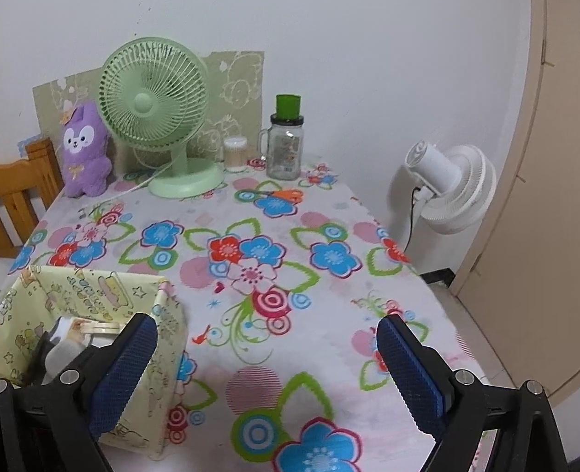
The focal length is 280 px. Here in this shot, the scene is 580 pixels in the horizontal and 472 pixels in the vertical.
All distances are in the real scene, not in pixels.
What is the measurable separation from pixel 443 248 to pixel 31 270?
1.45 metres

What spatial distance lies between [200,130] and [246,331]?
0.53 meters

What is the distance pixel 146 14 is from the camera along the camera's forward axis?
1.400 feet

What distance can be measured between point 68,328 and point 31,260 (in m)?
0.25

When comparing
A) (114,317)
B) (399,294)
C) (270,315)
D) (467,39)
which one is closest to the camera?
(114,317)

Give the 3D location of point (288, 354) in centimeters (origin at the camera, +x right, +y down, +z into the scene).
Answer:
(0.0, 13.2, 29.9)

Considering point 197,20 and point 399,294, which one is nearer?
point 399,294

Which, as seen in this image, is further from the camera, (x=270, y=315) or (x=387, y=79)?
(x=387, y=79)

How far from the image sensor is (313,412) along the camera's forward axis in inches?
9.61

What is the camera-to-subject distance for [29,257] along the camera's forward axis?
360 millimetres

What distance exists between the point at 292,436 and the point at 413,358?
0.21 meters

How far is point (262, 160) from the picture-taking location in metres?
0.72

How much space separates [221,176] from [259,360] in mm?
436

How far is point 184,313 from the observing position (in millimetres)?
328

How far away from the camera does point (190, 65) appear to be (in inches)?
14.82

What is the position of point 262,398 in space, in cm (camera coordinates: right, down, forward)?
(-2.5, 16.4, 25.3)

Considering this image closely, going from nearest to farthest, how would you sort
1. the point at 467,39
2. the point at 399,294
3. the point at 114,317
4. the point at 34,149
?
the point at 114,317 < the point at 399,294 < the point at 34,149 < the point at 467,39

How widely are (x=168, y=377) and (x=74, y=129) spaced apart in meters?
0.59

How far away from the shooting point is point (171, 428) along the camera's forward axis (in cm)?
21.2

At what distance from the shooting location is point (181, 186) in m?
0.55

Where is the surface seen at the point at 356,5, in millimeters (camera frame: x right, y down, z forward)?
(183, -578, 529)

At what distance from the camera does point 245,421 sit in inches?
9.07
